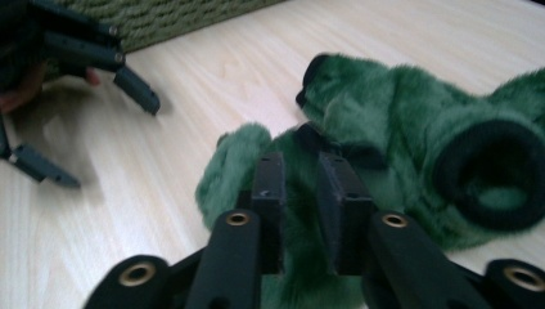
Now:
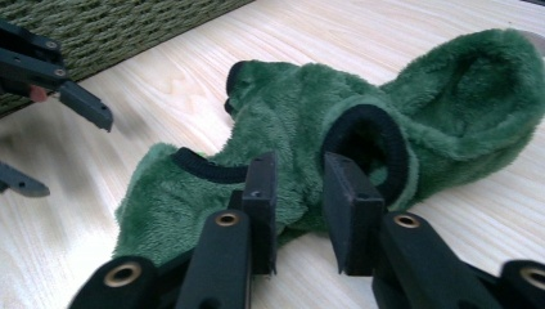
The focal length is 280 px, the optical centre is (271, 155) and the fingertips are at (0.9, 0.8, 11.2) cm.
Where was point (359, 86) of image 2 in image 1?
[461, 96]
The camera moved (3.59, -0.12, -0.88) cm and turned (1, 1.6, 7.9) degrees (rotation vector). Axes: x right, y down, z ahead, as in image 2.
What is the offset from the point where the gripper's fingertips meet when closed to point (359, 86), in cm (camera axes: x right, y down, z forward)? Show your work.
Match in image 1: (461, 96)
Lens distortion: small
Corrected for the turn = (461, 96) rotated by (-1, -1.6, -7.9) degrees = (440, 78)
Disparity in x = 440 - 359 = 81 px
Pixels from centre = 440 - 271 = 169 px
Depth = (focal length · move right - pixels from centre · move ahead) / disparity = (280 · 3.59 - 169 · (-0.88)) / 81 = (1005.2 - (-148.72)) / 81 = 1153.92 / 81 = 14.2 cm
Right of the camera = (x - centre x) · depth / focal length = (359 - 271) · 14.2 / 280 = 4.5 cm
Down from the camera = (y - centre y) · depth / focal length = (86 - 155) · 14.2 / 280 = -3.5 cm
From the fingertips = (right, down, depth) - fingertips = (4.5, -3.5, 14.2) - (0.9, 0.8, 11.2) = (3.6, -4.3, 3.0) cm
Between the fingers? no
